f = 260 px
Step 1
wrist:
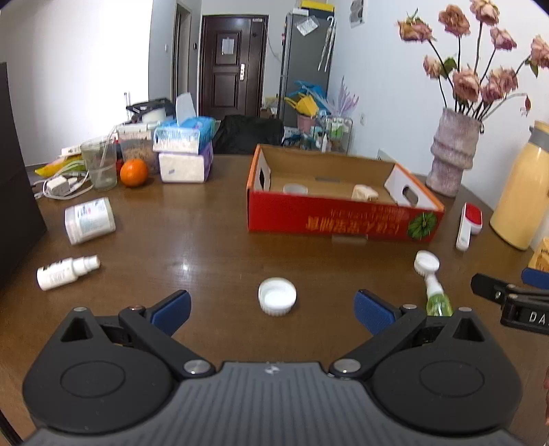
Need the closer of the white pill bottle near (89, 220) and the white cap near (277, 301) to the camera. white cap
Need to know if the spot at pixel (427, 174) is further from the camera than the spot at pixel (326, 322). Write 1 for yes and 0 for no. 1
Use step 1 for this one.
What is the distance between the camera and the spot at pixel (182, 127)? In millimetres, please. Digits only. 452
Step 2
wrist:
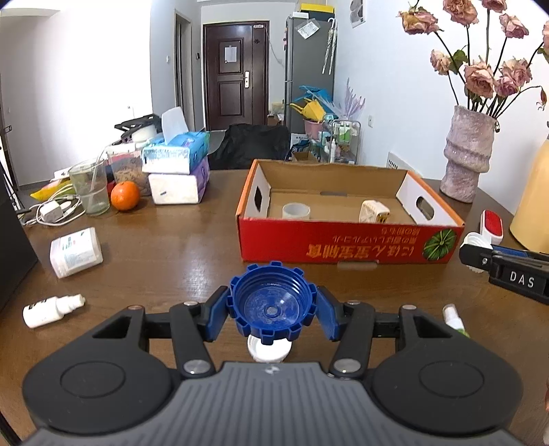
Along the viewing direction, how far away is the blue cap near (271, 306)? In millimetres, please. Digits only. 146
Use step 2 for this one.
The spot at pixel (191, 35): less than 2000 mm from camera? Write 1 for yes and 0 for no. 0
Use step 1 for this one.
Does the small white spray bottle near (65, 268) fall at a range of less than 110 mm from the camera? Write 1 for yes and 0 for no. 0
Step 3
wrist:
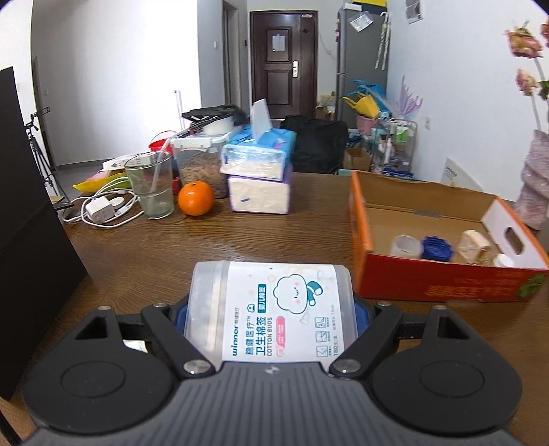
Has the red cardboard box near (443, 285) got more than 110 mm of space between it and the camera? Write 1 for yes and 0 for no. 1
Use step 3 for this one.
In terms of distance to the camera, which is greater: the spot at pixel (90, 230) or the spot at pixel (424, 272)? spot at pixel (90, 230)
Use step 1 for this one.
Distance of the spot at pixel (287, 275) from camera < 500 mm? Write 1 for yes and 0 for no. 1
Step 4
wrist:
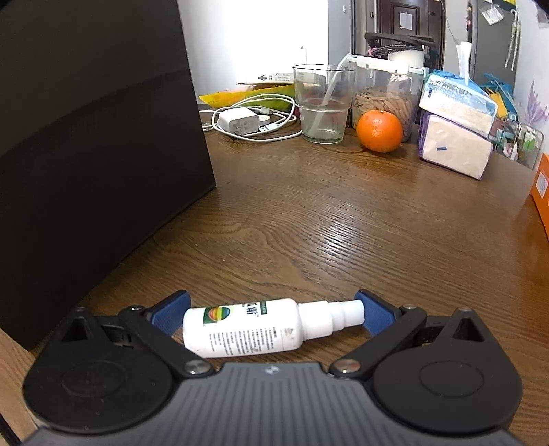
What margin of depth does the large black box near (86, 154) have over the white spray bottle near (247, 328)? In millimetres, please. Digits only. 25
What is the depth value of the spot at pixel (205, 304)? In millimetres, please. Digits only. 161
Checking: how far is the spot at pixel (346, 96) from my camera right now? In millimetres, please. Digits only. 300
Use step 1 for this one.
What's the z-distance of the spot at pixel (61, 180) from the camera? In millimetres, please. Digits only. 438
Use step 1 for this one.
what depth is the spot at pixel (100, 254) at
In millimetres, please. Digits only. 311
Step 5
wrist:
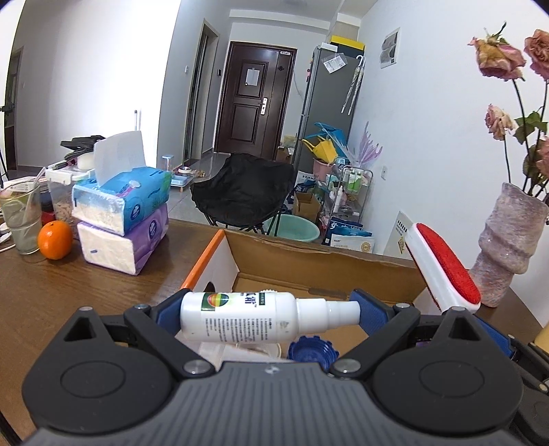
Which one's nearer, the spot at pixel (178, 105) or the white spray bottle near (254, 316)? white spray bottle near (254, 316)
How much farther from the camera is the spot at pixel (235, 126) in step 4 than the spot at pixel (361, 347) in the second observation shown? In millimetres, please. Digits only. 284
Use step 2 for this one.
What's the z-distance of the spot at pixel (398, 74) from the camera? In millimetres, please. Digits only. 1213
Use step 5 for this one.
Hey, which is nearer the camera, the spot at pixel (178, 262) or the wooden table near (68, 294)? wooden table near (68, 294)
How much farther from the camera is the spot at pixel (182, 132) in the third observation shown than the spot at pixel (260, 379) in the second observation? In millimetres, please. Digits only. 399
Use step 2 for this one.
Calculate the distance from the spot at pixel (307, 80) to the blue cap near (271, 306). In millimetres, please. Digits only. 3039
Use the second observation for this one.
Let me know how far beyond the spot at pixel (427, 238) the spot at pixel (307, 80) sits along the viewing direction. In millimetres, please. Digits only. 2286
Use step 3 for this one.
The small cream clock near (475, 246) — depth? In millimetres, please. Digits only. 300
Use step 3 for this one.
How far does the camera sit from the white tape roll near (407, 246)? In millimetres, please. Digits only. 337
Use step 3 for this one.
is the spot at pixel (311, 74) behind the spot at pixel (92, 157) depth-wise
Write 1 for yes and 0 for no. 1
